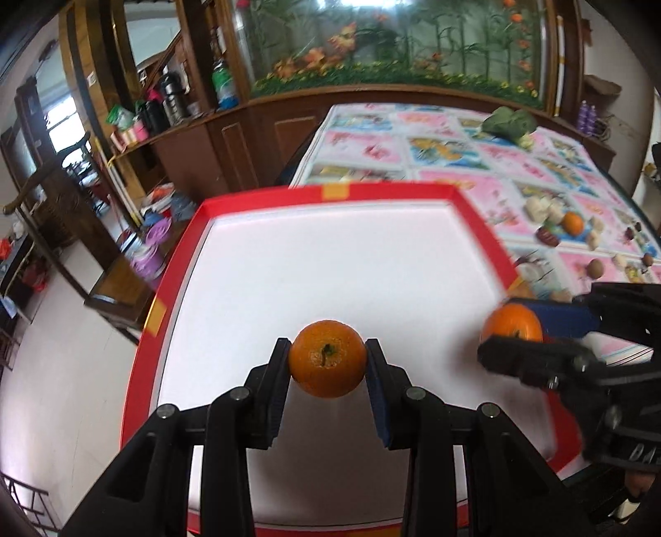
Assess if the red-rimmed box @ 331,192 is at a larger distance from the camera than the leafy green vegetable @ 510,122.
Nope.

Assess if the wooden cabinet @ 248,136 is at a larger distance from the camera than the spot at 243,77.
Yep.

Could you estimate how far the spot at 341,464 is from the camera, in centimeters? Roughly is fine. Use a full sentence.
The spot at 341,464 sits 11 centimeters from the camera.

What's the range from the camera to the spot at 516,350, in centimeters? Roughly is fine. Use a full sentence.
The range from the camera to the spot at 516,350 is 8 centimeters.

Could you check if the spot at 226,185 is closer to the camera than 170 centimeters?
Yep.

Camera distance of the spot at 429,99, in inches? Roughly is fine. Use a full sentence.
From where the picture was taken, the spot at 429,99 is about 38 inches away.

